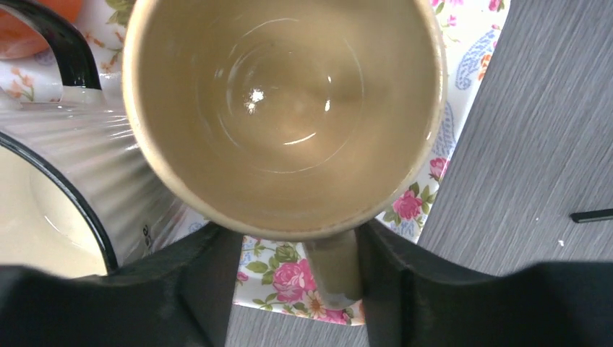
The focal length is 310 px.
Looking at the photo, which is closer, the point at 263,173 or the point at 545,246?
the point at 263,173

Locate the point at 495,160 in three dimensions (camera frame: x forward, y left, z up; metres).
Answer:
(0.193, -0.120, 0.010)

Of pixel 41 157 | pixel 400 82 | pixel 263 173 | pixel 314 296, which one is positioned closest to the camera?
pixel 41 157

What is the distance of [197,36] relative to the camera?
0.099 m

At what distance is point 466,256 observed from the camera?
207mm

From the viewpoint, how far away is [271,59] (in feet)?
0.416

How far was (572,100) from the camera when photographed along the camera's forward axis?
18.9 cm

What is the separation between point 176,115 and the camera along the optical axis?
96 millimetres

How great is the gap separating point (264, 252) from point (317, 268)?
0.261 feet

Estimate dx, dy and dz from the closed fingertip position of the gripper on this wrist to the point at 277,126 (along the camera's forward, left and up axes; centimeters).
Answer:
(-1.7, 0.8, 3.9)

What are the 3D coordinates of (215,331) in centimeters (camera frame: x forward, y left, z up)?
(10.3, 2.9, -5.1)

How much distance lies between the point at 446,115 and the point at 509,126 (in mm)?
49

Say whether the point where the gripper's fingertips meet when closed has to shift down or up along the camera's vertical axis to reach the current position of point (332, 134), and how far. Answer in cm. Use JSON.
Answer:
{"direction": "up", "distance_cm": 3.6}

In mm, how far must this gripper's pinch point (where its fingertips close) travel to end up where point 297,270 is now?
59

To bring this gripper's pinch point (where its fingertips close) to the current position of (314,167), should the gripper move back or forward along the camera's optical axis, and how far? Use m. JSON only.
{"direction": "back", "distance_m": 0.026}

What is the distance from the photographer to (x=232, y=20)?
10.7cm

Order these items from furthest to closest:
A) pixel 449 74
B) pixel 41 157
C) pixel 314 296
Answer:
pixel 314 296 → pixel 449 74 → pixel 41 157

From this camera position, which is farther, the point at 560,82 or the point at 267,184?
the point at 560,82

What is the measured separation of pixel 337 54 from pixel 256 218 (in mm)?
72

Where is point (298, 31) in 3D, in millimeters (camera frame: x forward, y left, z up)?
(120, 1, 56)

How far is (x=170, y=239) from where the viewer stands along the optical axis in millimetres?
122

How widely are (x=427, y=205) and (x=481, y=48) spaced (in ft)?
0.288

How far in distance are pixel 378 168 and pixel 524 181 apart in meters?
0.152

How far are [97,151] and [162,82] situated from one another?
0.029 m

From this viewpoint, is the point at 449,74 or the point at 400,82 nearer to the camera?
the point at 400,82

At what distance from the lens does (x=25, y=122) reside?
0.078 meters

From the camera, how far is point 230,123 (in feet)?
0.412
